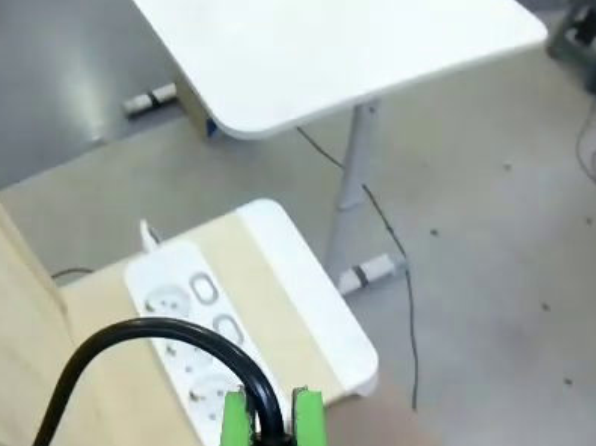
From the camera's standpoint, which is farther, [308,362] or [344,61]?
[344,61]

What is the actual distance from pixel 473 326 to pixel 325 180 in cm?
64.9

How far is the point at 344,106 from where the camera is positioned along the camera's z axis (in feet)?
2.345

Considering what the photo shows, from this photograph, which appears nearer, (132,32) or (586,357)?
(586,357)

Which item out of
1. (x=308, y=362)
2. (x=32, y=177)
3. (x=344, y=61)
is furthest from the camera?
(x=32, y=177)

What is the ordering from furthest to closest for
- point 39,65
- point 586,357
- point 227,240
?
1. point 39,65
2. point 586,357
3. point 227,240

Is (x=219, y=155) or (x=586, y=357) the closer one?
(x=586, y=357)

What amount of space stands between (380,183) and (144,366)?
1.407 meters

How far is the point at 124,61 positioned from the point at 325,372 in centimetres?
191.9

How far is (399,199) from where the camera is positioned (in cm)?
171.6

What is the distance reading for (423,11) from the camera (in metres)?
0.845

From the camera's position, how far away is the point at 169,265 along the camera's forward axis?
0.433m

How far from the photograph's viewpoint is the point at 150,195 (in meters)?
1.673

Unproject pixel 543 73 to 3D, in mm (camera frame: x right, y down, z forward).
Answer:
(1098, -682, 2213)

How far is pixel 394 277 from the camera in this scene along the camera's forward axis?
1558mm

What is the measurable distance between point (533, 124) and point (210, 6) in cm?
160.0

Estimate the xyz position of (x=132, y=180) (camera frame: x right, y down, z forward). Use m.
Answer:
(-0.532, -0.145, 1.703)

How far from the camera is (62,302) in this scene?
0.437 m

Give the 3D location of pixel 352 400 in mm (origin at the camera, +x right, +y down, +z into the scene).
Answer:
(51, 158, 471)

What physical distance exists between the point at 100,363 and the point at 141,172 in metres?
1.374

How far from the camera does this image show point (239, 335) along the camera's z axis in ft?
1.315

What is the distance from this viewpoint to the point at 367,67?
2.455 ft

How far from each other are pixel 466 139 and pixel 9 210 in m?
1.601
